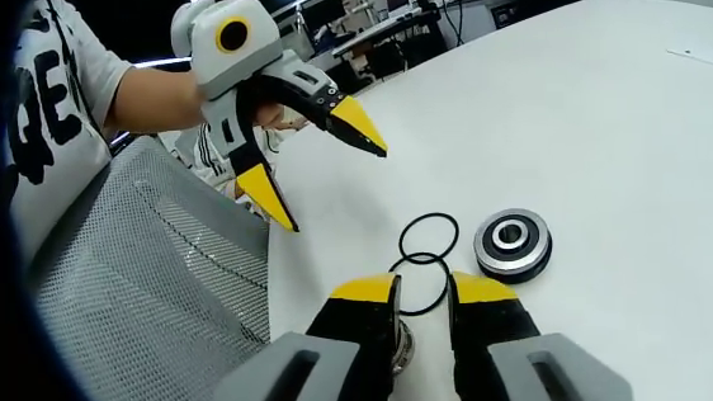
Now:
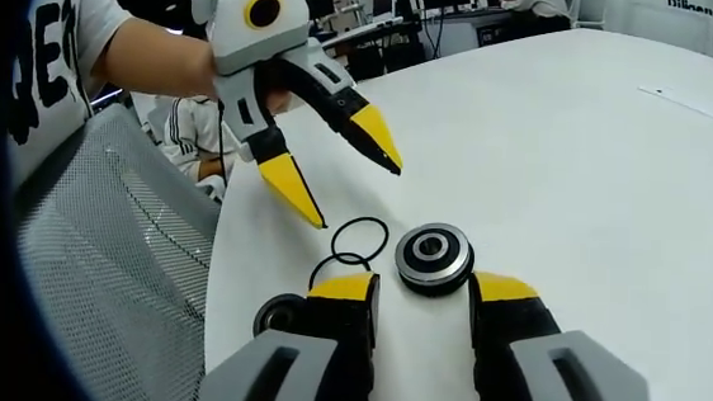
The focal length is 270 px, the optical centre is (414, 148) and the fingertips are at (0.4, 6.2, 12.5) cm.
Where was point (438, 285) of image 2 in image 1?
[521, 273]
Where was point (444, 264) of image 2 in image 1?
[526, 251]
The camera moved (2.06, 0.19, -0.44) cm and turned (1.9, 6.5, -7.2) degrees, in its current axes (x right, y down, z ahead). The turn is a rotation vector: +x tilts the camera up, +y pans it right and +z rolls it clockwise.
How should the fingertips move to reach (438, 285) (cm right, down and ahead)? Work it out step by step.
In image 1: (521, 273)
Lens distortion: too large to triangulate
Depth by eye ≈ 12.6 cm
Right of the camera ≈ 1.2 cm
Down from the camera ≈ 7.0 cm
From the fingertips = (right, down, depth) − fingertips = (1.2, 7.0, 12.6) − (0.4, 6.2, 12.5) = (0.8, 0.8, 0.1) cm
Between the fingers? yes
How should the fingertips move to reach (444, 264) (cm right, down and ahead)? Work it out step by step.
In image 1: (526, 251)
Lens distortion: too large to triangulate
Depth by eye ≈ 13.1 cm
Right of the camera ≈ 1.5 cm
Down from the camera ≈ 6.0 cm
From the fingertips = (right, down, depth) − fingertips = (1.5, 6.0, 13.1) − (0.4, 6.2, 12.5) = (1.1, -0.2, 0.6) cm
Between the fingers? maybe
